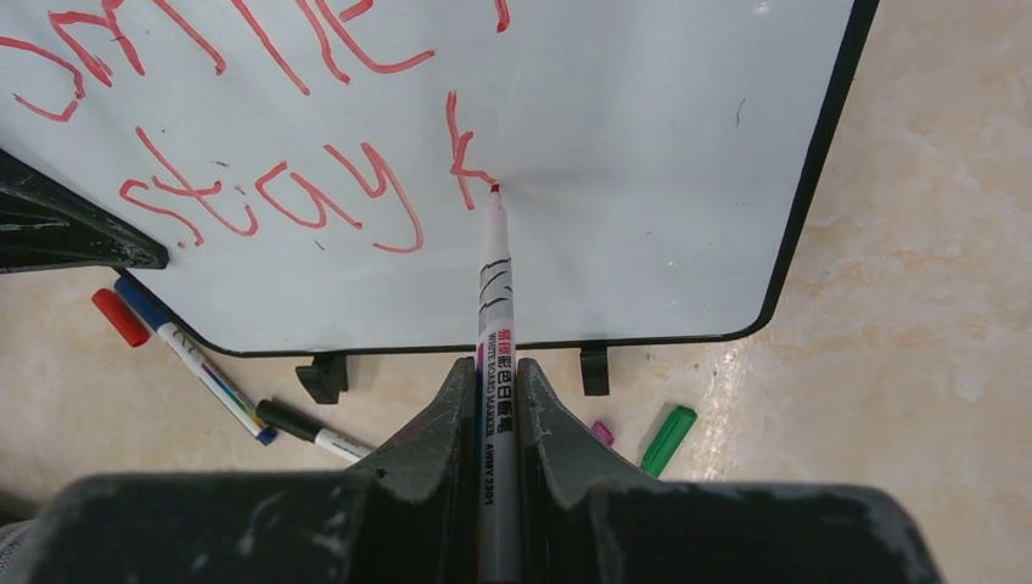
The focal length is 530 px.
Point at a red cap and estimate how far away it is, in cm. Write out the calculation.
Location: (123, 319)
Edges: (99, 291), (143, 342)
Apparent span = sqrt((143 - 99)^2 + (342 - 291)^2) = 67 px
Physical span ≈ 4.3 cm
Distance = focal length * physical span / apparent span = 530 * 4.3 / 67 = 34.0 cm
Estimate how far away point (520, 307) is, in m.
0.238
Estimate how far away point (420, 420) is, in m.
0.096
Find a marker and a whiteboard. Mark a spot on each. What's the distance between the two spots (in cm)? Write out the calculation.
Marker: at (213, 383), depth ≈ 32.0 cm
Whiteboard: at (278, 128), depth ≈ 17.1 cm
Offset across the image ≈ 15.3 cm
Depth offset = 32.0 - 17.1 = 14.9 cm
Total distance = sqrt(offset across the image^2 + depth offset^2) = sqrt(15.3^2 + 14.9^2) = 21.4 cm
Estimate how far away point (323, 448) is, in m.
0.320
